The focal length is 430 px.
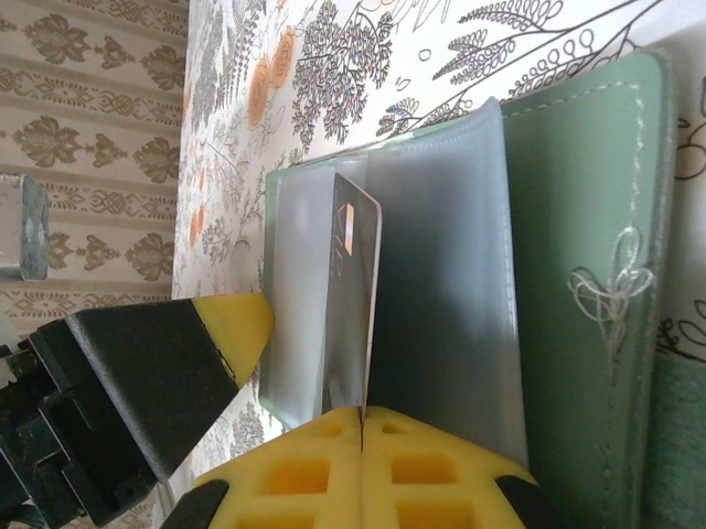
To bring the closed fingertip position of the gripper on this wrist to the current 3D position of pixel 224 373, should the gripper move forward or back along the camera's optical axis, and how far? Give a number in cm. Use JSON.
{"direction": "forward", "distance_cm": 5.4}

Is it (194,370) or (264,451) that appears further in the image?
(194,370)

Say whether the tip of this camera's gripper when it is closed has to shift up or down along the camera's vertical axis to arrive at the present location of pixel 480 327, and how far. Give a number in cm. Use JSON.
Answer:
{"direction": "up", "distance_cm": 2.3}

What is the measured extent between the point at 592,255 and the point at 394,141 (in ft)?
0.208

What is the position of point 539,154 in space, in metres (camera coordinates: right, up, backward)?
(0.032, 0.019, -0.076)

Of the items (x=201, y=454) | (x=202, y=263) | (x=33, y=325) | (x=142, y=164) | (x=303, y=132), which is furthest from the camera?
(x=142, y=164)

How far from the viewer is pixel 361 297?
95mm

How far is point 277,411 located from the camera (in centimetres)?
18.3

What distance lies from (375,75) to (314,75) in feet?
0.175

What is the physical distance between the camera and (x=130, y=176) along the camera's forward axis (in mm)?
600

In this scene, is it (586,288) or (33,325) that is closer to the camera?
(586,288)

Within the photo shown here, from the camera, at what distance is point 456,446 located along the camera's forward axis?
0.236 ft

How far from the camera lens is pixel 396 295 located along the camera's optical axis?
108mm

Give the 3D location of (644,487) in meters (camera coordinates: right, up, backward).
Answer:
(0.041, -0.032, -0.061)

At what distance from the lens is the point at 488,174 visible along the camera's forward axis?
80mm

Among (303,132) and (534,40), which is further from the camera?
(303,132)

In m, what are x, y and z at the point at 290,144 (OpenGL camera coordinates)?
(-0.030, 0.055, -0.197)

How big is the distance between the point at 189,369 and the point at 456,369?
9.3 cm

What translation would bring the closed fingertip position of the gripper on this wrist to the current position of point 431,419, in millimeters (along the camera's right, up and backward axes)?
(15, 1, -1)

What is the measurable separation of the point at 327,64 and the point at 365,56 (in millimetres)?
32

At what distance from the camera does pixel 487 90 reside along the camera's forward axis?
0.303 ft

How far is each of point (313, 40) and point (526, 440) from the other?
172mm

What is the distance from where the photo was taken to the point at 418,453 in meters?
0.071

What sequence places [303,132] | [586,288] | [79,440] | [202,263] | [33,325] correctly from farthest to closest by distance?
1. [33,325]
2. [202,263]
3. [303,132]
4. [79,440]
5. [586,288]

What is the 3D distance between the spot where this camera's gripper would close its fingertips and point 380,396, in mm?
21

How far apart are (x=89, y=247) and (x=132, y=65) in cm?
27.0

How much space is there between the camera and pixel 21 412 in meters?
0.141
